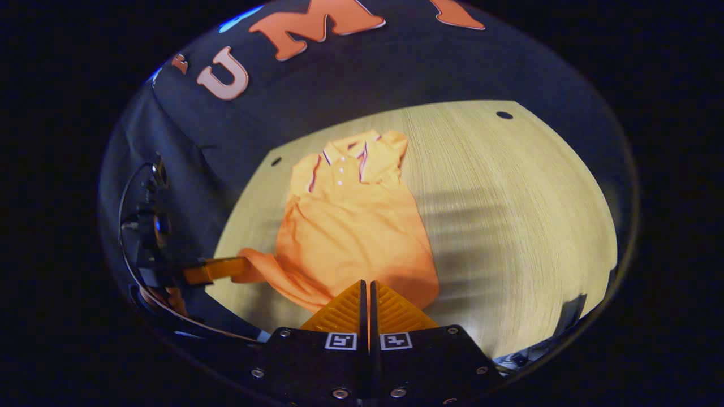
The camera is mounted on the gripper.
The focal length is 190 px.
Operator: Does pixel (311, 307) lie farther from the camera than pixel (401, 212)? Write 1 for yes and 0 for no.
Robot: 0
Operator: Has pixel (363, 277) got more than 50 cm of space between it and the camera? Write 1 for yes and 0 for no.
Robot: 0
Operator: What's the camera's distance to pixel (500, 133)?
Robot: Around 30 cm.
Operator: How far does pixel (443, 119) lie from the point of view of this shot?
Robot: Around 41 cm.
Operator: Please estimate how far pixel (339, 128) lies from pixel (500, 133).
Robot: Around 53 cm.
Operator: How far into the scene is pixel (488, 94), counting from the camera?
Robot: Around 38 cm.
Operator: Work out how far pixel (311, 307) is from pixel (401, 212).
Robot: Around 21 cm.
